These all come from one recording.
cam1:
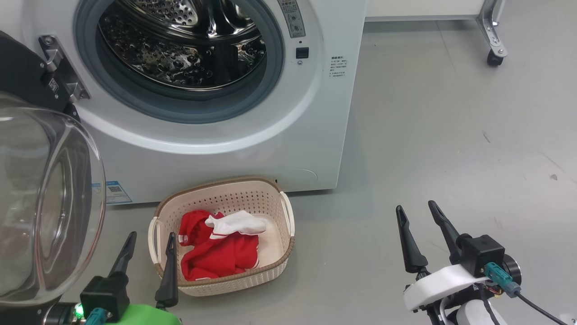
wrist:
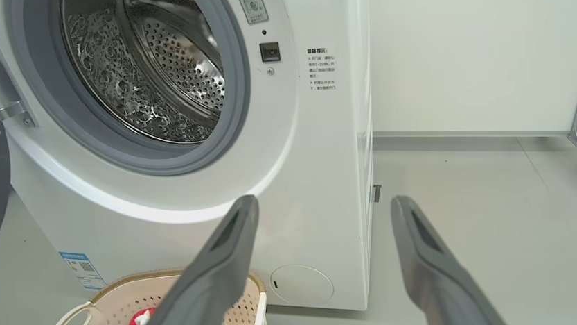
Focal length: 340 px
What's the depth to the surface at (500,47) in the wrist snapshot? 814 millimetres.
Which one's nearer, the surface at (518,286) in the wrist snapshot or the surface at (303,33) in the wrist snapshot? The surface at (303,33) in the wrist snapshot.
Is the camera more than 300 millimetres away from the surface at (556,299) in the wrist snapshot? Yes.
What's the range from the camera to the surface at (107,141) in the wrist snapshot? 510 millimetres.
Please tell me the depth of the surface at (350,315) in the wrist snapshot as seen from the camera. 574 millimetres.
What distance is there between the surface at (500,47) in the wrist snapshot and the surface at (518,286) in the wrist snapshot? 566 millimetres.
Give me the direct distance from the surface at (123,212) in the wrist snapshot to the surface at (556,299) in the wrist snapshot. 731 millimetres.
